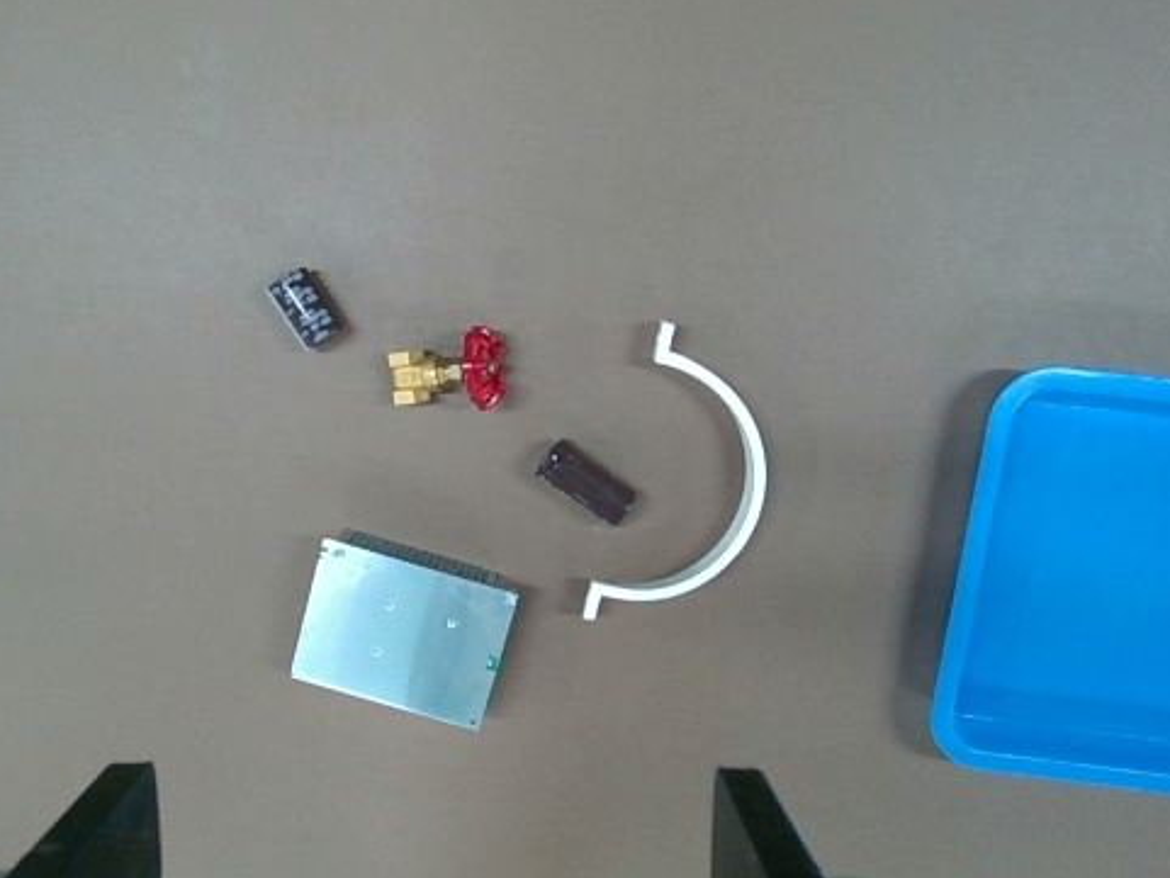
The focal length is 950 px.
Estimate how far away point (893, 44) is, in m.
0.57
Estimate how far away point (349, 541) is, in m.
0.62
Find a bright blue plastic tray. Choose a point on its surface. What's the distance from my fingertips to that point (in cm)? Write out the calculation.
Where the fingertips would meet: at (435, 819), depth ~ 16.4 cm
Bright blue plastic tray: at (1105, 636), depth ~ 61.7 cm
Forward = object depth - fingertip depth = 61.7 - 16.4 = 45.3 cm
Right of the fingertips ~ 41.4 cm
Down from the fingertips ~ 5.2 cm
Distance = sqrt(forward**2 + right**2 + down**2) = sqrt(45.3**2 + 41.4**2 + 5.2**2) = 61.6 cm
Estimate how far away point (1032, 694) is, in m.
0.63
